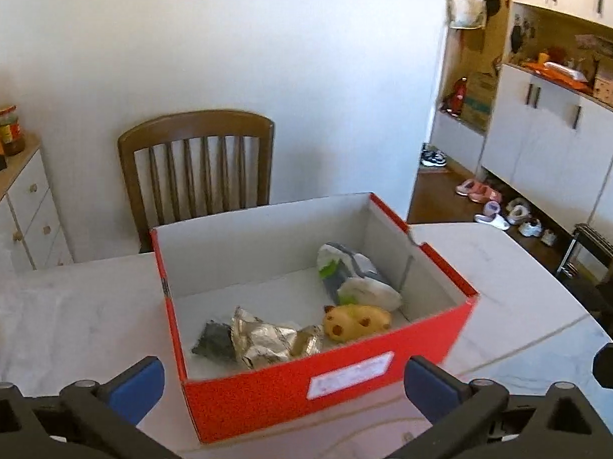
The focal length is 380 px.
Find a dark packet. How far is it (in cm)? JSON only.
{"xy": [214, 340], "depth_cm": 38.9}
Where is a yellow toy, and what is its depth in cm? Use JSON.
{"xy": [357, 320], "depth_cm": 38.3}
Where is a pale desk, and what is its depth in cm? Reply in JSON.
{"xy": [514, 347], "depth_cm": 41.2}
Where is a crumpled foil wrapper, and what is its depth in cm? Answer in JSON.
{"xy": [271, 342], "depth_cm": 35.8}
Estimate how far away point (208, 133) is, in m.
1.02
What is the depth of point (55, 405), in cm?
7.9
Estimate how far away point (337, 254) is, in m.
0.44
